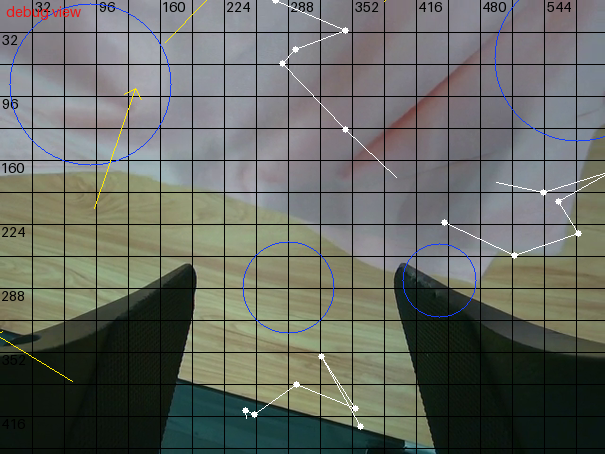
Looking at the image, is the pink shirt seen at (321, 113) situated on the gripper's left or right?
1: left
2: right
2
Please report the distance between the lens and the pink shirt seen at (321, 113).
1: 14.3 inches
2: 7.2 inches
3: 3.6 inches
2
